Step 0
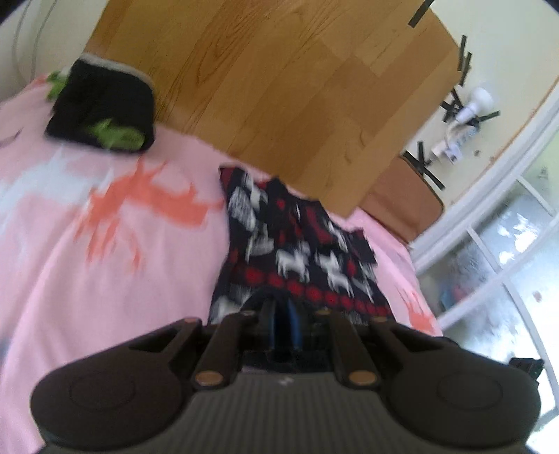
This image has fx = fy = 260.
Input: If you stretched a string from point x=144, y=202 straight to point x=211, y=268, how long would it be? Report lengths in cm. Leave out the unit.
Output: 11.8
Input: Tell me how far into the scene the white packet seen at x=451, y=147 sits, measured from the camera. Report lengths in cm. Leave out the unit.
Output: 64.5
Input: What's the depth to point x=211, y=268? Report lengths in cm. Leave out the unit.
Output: 29.4
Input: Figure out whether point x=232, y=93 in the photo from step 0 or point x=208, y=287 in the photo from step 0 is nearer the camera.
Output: point x=208, y=287 in the photo from step 0
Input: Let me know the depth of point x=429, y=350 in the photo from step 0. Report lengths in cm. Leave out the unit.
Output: 6.4
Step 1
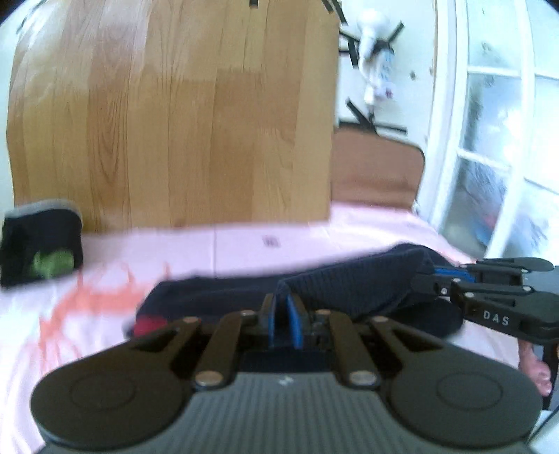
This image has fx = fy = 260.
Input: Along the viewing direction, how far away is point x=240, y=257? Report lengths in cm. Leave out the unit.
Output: 44.2
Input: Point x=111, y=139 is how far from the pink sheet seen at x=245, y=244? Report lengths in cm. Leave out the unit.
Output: 35.1
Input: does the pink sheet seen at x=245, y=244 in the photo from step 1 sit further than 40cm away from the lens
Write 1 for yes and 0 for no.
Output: 1
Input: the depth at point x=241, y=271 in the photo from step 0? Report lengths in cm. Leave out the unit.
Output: 31.2
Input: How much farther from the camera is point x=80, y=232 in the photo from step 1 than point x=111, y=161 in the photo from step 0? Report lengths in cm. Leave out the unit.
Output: 5.4
